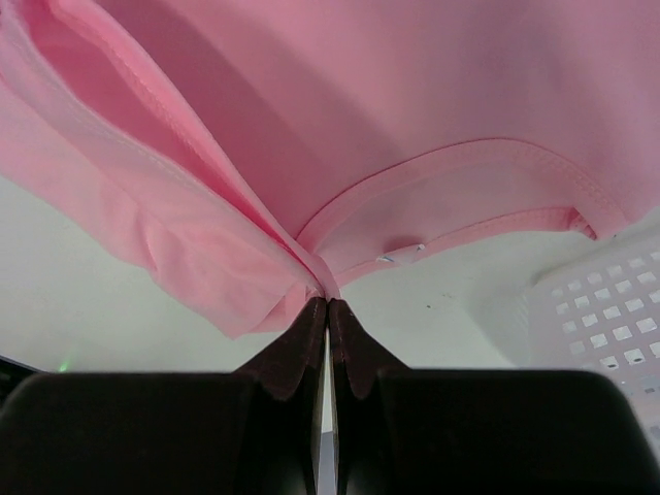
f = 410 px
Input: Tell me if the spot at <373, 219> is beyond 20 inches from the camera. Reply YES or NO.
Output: NO
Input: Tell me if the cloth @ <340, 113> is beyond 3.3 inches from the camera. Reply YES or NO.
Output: YES
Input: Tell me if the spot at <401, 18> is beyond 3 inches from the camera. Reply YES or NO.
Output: YES
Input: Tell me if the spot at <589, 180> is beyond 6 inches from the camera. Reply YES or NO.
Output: YES
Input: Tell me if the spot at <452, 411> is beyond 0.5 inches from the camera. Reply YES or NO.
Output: YES
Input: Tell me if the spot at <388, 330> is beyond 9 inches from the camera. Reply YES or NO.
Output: YES
